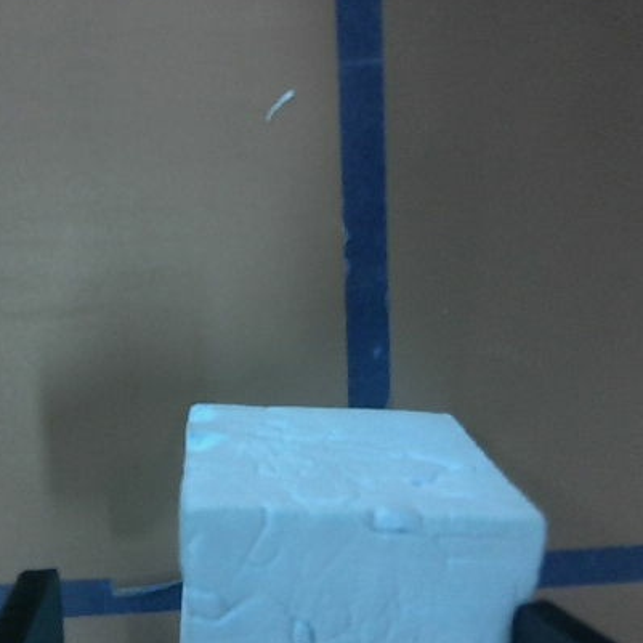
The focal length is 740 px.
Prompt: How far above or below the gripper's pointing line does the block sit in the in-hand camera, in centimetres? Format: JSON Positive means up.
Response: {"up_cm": 2.3}

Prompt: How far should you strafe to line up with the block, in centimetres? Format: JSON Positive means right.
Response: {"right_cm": 1.0}

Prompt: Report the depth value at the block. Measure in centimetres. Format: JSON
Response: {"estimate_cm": 12.0}

